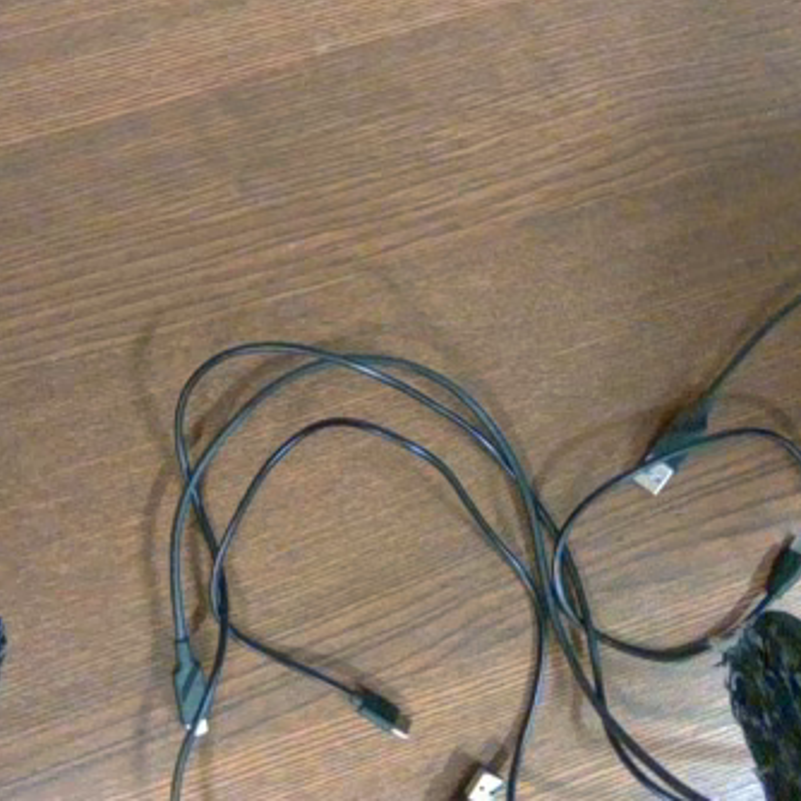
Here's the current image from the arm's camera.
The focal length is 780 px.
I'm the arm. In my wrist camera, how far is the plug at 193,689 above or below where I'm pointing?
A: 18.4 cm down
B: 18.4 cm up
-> A
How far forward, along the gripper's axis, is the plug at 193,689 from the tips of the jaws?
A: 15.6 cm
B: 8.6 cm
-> A
